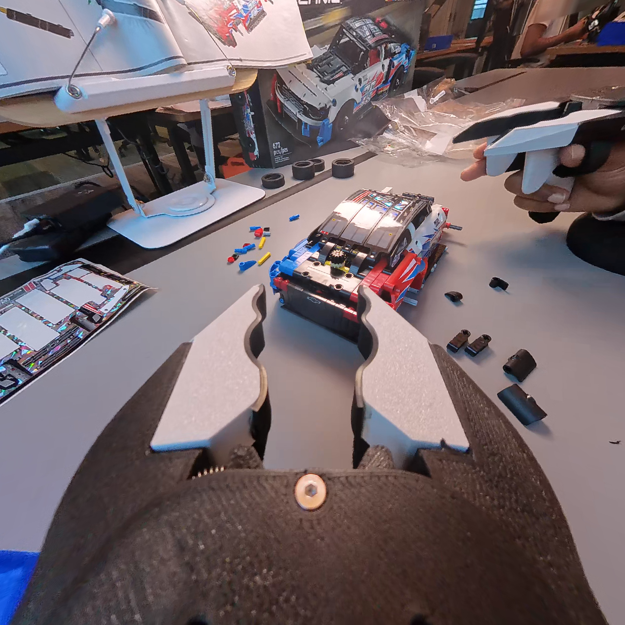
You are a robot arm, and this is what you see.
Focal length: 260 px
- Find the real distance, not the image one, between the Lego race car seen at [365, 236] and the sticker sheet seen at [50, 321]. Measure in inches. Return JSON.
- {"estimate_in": 12.5}
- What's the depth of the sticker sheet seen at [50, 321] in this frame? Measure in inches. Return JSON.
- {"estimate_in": 10.2}
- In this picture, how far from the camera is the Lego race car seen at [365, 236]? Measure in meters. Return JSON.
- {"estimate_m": 0.228}
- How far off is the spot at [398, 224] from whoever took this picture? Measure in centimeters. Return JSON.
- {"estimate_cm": 22.8}
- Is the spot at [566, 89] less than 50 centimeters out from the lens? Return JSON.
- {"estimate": false}
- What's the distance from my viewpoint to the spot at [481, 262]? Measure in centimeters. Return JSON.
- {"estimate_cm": 29.2}
